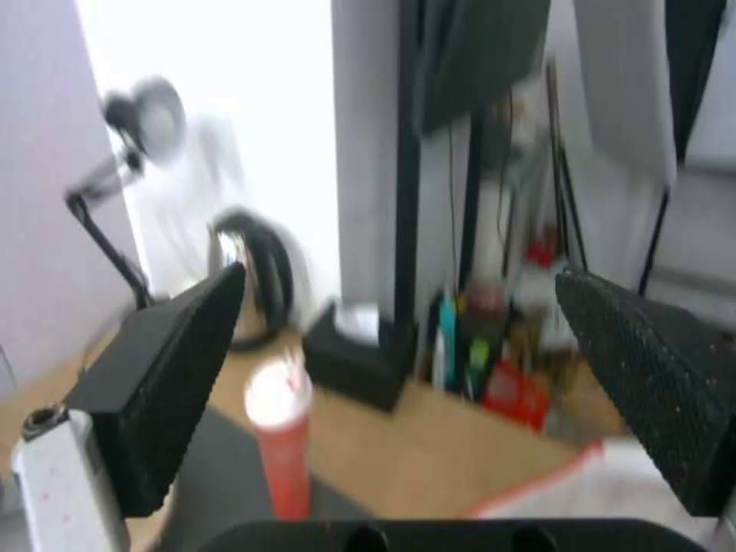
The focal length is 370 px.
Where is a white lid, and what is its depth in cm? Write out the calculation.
Position in the image: (277, 397)
Edge pixels: (244, 407), (310, 381)
Apparent size = sqrt((310 - 244)^2 + (407 - 381)^2) = 71 px
Actual size: about 8.9 cm
Distance = focal length * actual size / apparent size = 370 * 8.9 / 71 = 46.4 cm
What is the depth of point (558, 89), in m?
2.387
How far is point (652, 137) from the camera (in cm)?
124.6
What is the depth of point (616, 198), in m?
2.403
